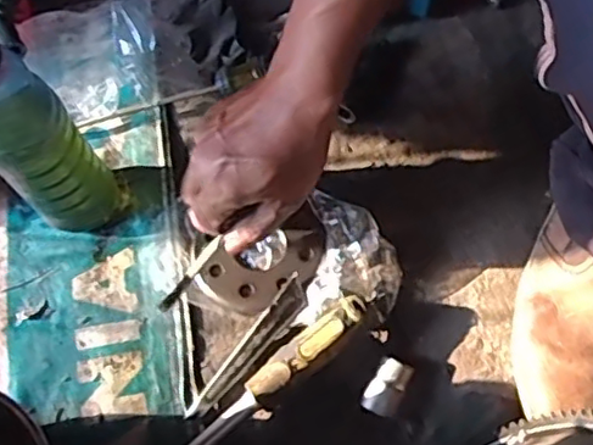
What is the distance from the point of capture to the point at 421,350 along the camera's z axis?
1.821ft

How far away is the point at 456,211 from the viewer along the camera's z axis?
58.9cm

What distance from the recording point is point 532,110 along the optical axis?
0.60m

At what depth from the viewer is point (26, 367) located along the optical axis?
567 millimetres

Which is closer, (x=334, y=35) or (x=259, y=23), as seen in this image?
(x=334, y=35)

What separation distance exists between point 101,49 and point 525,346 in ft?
1.46

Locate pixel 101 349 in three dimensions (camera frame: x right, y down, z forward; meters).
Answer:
(-0.147, 0.097, 0.568)

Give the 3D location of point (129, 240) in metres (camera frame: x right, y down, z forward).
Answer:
(-0.132, 0.015, 0.598)

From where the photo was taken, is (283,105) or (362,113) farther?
(362,113)

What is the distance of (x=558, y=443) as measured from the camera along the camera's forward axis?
0.45m

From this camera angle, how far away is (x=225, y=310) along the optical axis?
57.2 centimetres

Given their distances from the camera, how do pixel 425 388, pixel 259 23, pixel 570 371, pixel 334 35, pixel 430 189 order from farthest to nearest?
pixel 259 23, pixel 430 189, pixel 425 388, pixel 570 371, pixel 334 35

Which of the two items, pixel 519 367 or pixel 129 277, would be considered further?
pixel 129 277

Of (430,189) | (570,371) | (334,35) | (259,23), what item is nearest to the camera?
(334,35)

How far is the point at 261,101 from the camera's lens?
0.48 metres

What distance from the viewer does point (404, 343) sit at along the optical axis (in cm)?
56.0

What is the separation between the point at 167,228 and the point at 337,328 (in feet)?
0.54

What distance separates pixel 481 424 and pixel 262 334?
7.03 inches

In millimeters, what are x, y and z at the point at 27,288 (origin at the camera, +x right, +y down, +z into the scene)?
(-208, 52, 590)

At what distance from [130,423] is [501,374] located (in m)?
0.28

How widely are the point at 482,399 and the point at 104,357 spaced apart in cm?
29.0

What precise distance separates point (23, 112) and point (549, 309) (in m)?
0.38

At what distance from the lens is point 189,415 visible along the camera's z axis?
54.7cm
